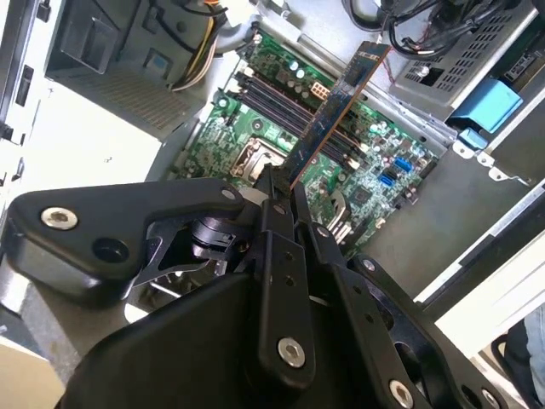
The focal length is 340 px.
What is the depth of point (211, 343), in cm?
6.5
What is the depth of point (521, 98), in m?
0.217
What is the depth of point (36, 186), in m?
0.251
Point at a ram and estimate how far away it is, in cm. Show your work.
Location: (337, 102)
Edges: (288, 173), (376, 44)
Apparent size = sqrt((376 - 288)**2 + (173 - 44)**2) = 156 px
Actual size ~ 6.7 cm
Distance from the camera = focal length * actual size / apparent size = 340 * 6.7 / 156 = 14.6 cm
